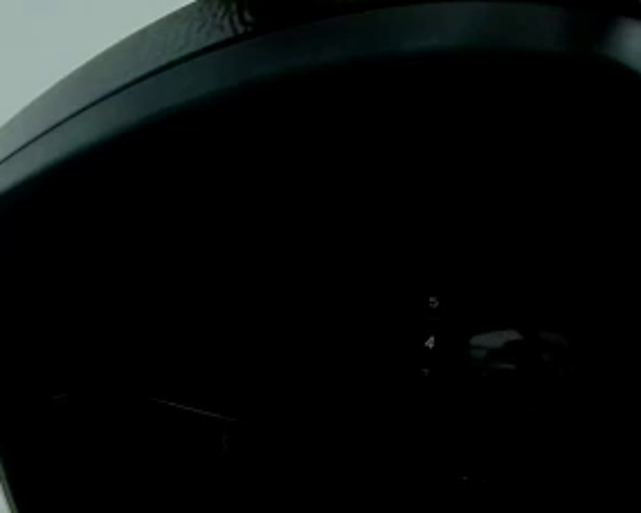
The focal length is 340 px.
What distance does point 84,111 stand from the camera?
0.10 m

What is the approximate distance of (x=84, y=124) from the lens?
0.329 ft

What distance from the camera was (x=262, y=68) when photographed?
8.1 cm

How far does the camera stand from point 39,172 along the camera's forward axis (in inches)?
4.35

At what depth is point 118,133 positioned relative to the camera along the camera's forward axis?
0.10m

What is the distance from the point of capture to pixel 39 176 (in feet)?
0.37

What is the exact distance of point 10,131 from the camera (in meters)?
0.12

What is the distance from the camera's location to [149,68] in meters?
0.09

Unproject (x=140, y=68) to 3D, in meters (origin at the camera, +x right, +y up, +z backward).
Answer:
(-0.049, 0.060, -0.092)

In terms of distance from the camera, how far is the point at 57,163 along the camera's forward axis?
10.7 centimetres
